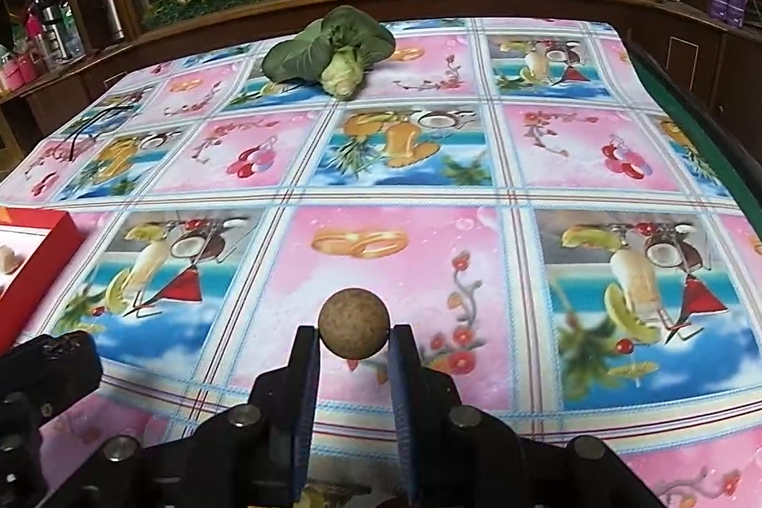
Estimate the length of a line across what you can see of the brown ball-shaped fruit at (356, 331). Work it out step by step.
True span ≈ 2.2 cm
Endpoints: (342, 289), (365, 359)
Span in pixels = √((365 − 342)² + (359 − 289)²) = 74 px
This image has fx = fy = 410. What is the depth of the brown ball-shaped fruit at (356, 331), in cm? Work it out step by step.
Distance from the camera = focal length × true span / span in pixels = 410 × 2.2 / 74 = 12.2 cm
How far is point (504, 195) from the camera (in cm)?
23.7
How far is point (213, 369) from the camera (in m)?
0.176
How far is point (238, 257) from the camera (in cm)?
23.1
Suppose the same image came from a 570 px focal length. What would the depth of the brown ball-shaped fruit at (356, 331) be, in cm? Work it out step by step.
Distance from the camera = focal length × true span / span in pixels = 570 × 2.2 / 74 = 16.9 cm
